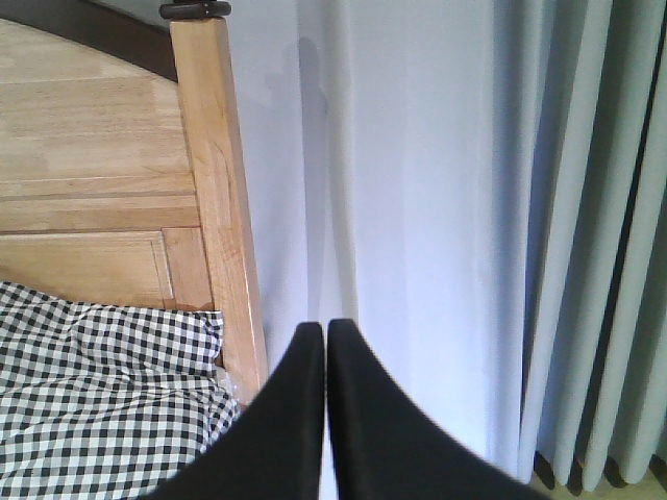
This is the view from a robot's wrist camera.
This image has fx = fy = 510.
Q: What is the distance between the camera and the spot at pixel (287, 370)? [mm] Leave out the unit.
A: 94
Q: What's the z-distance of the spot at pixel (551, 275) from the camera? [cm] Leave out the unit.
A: 95.6
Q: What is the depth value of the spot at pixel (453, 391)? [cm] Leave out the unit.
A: 92.3
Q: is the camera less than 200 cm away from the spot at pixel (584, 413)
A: Yes
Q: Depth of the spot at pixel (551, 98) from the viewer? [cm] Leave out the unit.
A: 88.0
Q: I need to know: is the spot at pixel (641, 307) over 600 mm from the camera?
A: Yes
